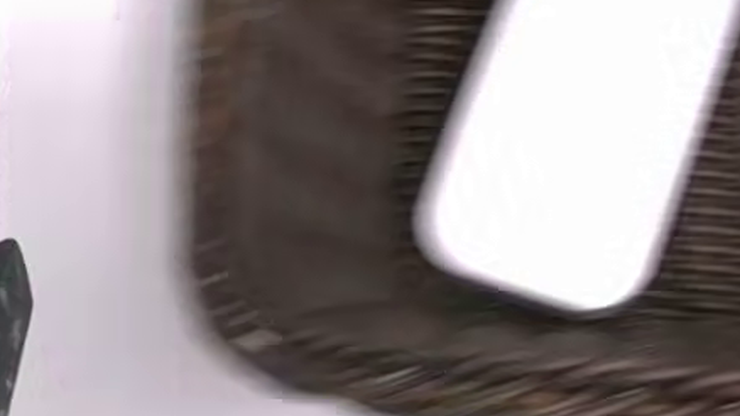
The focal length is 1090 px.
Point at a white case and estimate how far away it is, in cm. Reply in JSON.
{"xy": [573, 132], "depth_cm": 29.4}
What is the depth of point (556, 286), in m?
0.284
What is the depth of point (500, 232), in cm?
29.1
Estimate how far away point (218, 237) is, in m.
0.250
